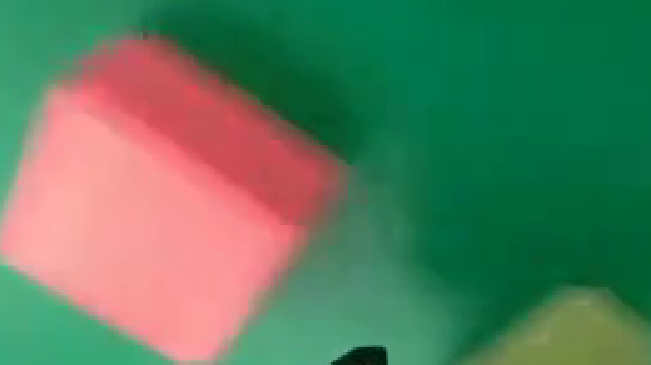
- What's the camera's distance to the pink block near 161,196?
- 101 millimeters
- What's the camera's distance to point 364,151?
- 105 millimeters
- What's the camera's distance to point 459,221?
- 105 millimeters
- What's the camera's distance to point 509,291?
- 108 millimeters
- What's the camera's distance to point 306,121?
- 107 millimeters
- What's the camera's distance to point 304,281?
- 123 millimeters
